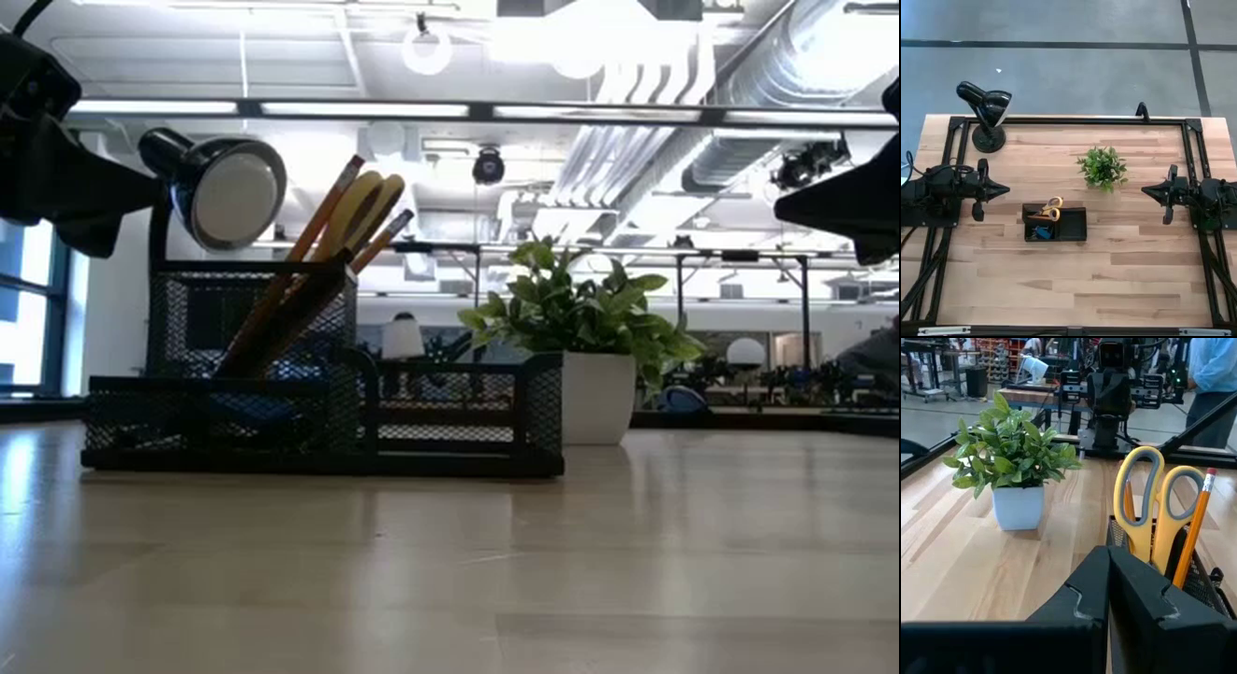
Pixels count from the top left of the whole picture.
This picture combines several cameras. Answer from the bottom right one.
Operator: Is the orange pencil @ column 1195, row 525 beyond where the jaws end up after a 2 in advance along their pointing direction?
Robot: Yes.
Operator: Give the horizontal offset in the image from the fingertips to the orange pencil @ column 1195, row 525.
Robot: Right by 2.9 in.
